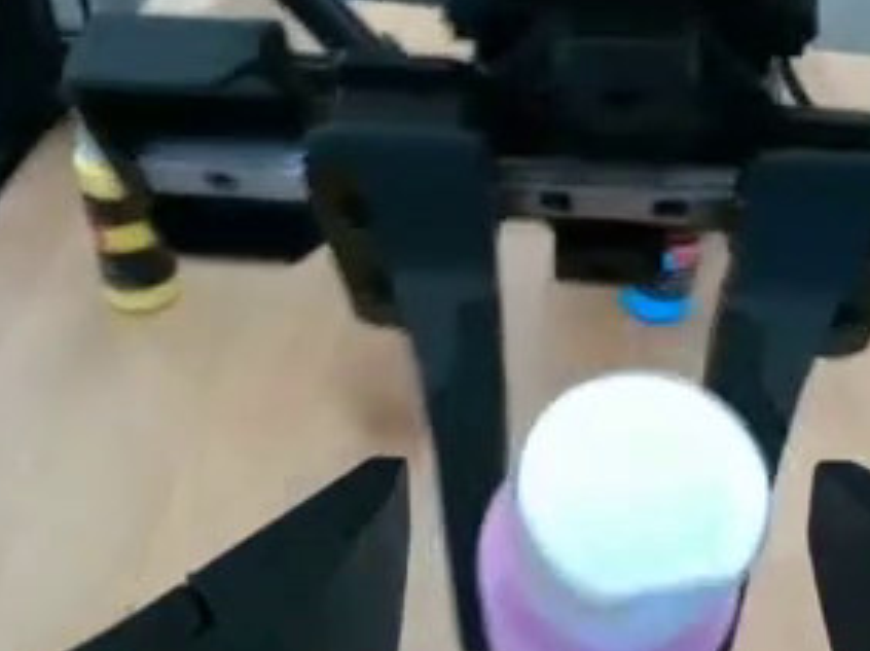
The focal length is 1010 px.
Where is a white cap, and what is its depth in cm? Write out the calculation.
Pixel: (643, 476)
Opposite edges: (520, 502), (767, 466)
Span in pixels = √((767 - 520)² + (502 - 466)²) = 250 px
Real span ≈ 2.7 cm
Distance = focal length · real span / span in pixels = 1010 · 2.7 / 250 = 10.9 cm
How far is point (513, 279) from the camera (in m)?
0.495
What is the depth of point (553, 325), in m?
0.473
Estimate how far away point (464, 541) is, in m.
0.143
